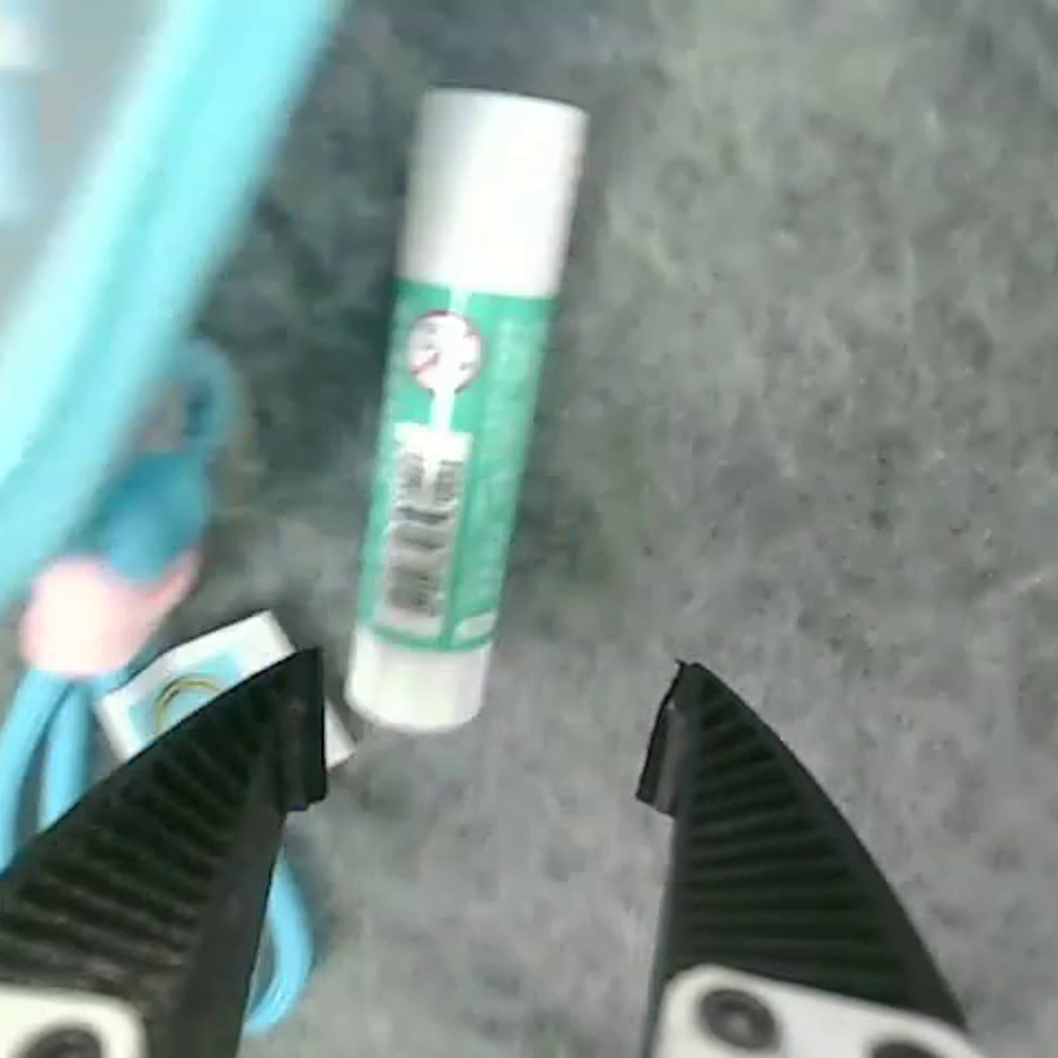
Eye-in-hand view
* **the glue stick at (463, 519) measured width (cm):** 2.0
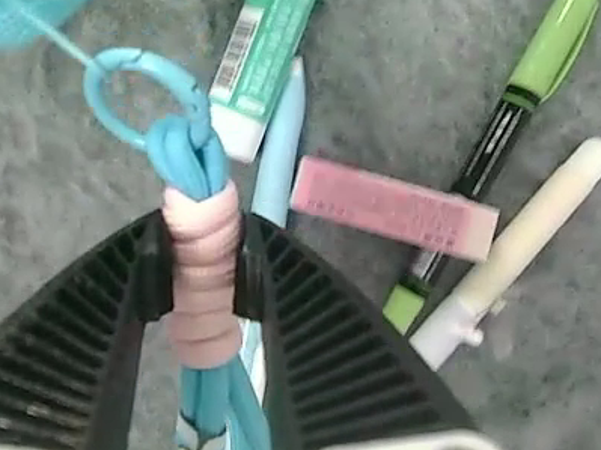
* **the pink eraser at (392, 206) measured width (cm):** 1.7
